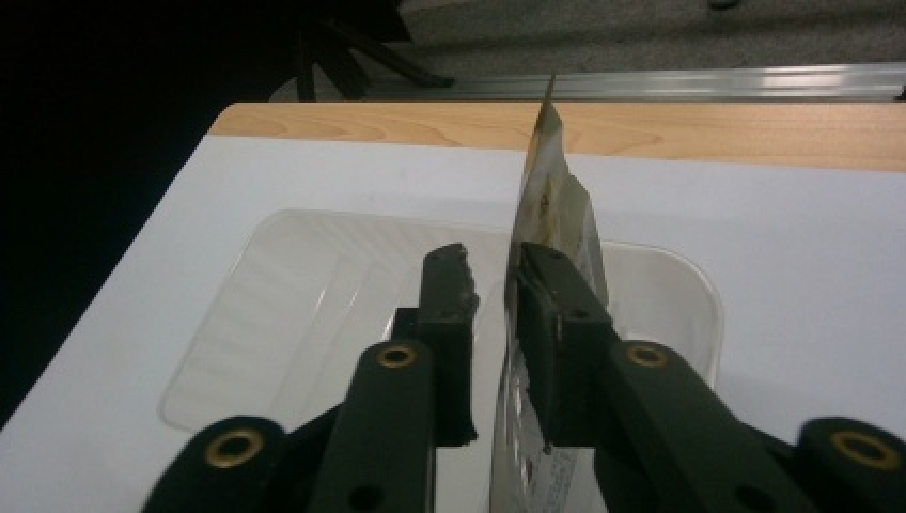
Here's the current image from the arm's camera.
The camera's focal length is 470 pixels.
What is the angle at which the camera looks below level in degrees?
About 53°

